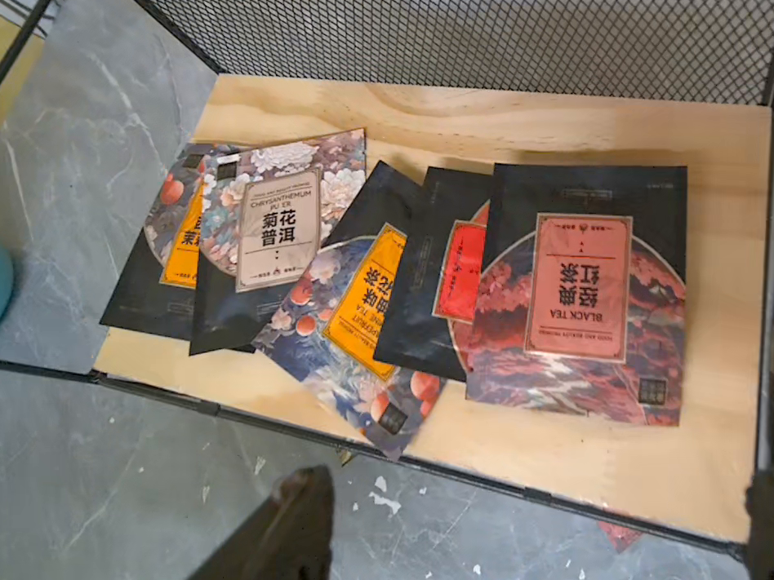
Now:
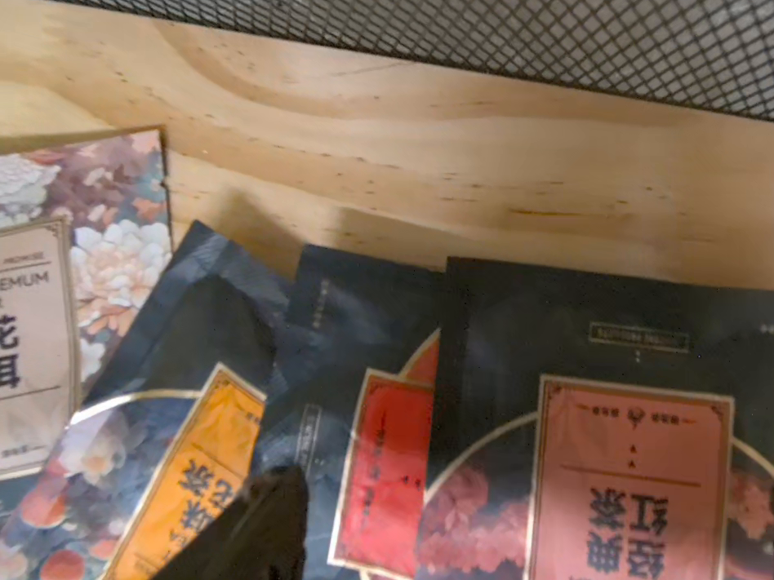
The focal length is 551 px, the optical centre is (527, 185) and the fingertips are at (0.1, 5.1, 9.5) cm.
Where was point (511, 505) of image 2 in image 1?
[522, 277]
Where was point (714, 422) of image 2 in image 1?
[622, 228]
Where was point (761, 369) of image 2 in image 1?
[647, 205]
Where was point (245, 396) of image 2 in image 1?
[397, 236]
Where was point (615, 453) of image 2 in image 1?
[573, 246]
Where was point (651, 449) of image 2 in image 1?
[590, 243]
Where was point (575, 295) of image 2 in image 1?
[554, 176]
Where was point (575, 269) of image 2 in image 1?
[554, 165]
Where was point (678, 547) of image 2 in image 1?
[605, 290]
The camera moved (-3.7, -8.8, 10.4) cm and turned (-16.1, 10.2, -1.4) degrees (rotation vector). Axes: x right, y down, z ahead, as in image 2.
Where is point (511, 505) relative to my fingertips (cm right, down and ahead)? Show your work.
Match in image 1: (522, 277)
Lens distortion: small
Corrected for the turn = (522, 277) rotated by (16.1, -10.2, 1.4) degrees = (422, 120)
Parallax in y = 120 − 505 = -385 px
Pixels from centre = 120 − 185 = -65 px
Depth = (focal length × move down − pixels from centre × move ahead) / parallax = (551 × (-8.8) − (-65) × 10.4) / (-385) = (-4848.8 − (-676)) / (-385) = -4172.8 / (-385) = 10.8 cm
Right of the camera ≈ -0.3 cm
Down from the camera ≈ 5.9 cm
From the fingertips = (right, down, depth) − fingertips = (-0.3, 5.9, 10.8) − (0.1, 5.1, 9.5) = (-0.4, 0.8, 1.3) cm
If I closed now, would that point be between the fingertips? maybe
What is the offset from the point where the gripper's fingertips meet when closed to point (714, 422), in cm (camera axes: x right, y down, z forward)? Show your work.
Match in image 1: (622, 228)
Lens distortion: small
Corrected for the turn = (622, 228) rotated by (16.1, -10.2, 1.4) degrees = (524, 73)
Parallax in y = 73 − 422 = -349 px
Pixels from centre = 73 − 185 = -112 px
Depth = (focal length × move down − pixels from centre × move ahead) / parallax = (551 × (-8.8) − (-112) × 10.4) / (-349) = (-4848.8 − (-1164.8)) / (-349) = -3684 / (-349) = 10.6 cm
Right of the camera ≈ 3.6 cm
Down from the camera ≈ 4.2 cm
From the fingertips = (right, down, depth) − fingertips = (3.6, 4.2, 10.6) − (0.1, 5.1, 9.5) = (3.5, -0.9, 1.1) cm
If I closed now, would that point be between the fingertips? maybe
